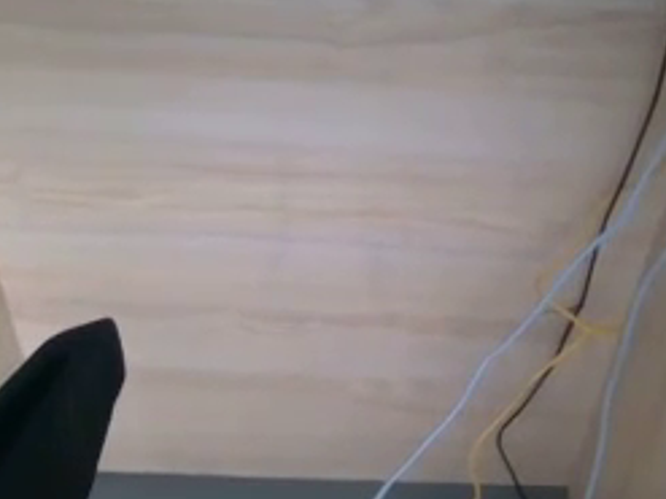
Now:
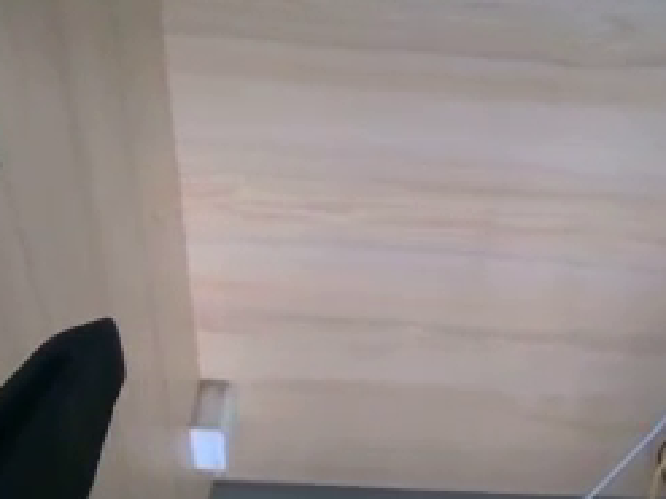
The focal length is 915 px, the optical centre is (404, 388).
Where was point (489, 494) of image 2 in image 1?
[338, 482]
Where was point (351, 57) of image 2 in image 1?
[108, 40]
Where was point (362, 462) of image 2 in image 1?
[206, 450]
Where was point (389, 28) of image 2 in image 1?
[139, 9]
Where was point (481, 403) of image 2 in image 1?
[312, 389]
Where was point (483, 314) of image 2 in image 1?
[295, 298]
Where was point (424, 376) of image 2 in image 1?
[249, 362]
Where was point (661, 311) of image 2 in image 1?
[474, 294]
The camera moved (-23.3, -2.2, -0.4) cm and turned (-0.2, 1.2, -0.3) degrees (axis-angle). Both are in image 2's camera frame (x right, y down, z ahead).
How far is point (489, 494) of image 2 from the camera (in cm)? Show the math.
Match in image 1: (338, 482)
Lens distortion: small
Corrected for the turn = (338, 482) rotated by (0.2, -1.2, 0.3) degrees = (318, 479)
Parallax in x = 318 − 489 = -171 px
Pixels from centre = 318 − 404 = -86 px
Depth = (focal length × move right − pixels from centre × move ahead) ÷ parallax = (915 × (-23.3) − (-86) × (-0.4)) ÷ (-171) = (-21319.5 − 34.4) ÷ (-171) = -21353.9 ÷ (-171) = 124.9 cm
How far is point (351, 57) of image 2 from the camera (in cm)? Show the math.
Match in image 1: (108, 40)
Lens distortion: small
Corrected for the turn = (108, 40) rotated by (0.2, -1.2, 0.3) degrees = (88, 32)
Parallax in x = 88 − 351 = -263 px
Pixels from centre = 88 − 404 = -316 px
Depth = (focal length × move right − pixels from centre × move ahead) ÷ parallax = (915 × (-23.3) − (-316) × (-0.4)) ÷ (-263) = (-21319.5 − 126.4) ÷ (-263) = -21445.9 ÷ (-263) = 81.5 cm
